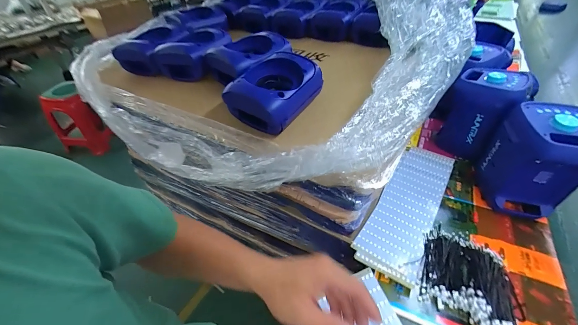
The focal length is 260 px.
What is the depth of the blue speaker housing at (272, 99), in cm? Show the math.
Endpoints: (240, 121), (305, 57)
True size ~ 23.1 cm
Apparent size = sqrt((305 - 240)**2 + (121 - 57)**2) = 91 px
Depth = focal length * true size / apparent size = 260 * 23.1 / 91 = 66.0 cm
